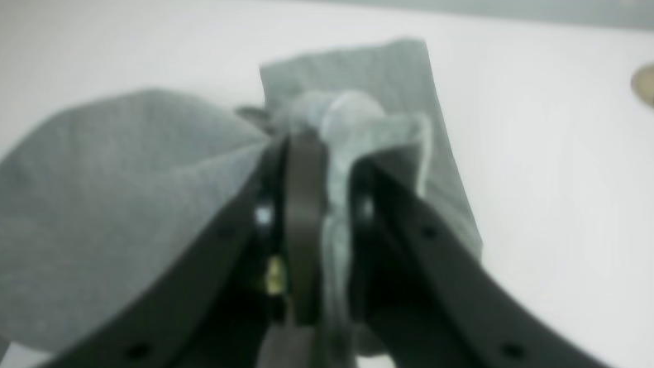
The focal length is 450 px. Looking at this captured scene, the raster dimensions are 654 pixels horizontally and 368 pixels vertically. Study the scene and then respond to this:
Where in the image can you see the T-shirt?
[88,221]

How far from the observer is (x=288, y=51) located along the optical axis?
504 millimetres

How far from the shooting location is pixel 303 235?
93 mm

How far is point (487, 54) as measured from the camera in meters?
0.479

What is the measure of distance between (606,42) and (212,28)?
0.435 metres

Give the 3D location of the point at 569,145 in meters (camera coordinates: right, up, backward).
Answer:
(0.221, 0.035, -0.412)

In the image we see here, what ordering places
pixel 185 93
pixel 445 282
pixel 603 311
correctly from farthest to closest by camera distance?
pixel 185 93, pixel 603 311, pixel 445 282

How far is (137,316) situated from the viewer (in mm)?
64

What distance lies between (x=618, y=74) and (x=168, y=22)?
50.0 centimetres

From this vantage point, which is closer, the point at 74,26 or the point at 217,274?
the point at 217,274

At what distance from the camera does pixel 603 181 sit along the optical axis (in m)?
0.391

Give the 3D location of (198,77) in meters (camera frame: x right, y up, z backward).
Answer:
(-0.140, 0.116, -0.497)

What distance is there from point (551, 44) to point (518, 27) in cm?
4.0

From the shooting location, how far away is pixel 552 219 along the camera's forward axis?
377 millimetres

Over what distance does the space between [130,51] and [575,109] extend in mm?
483

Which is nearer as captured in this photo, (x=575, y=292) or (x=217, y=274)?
(x=217, y=274)

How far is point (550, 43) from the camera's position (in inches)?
18.91

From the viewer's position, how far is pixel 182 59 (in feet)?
1.685
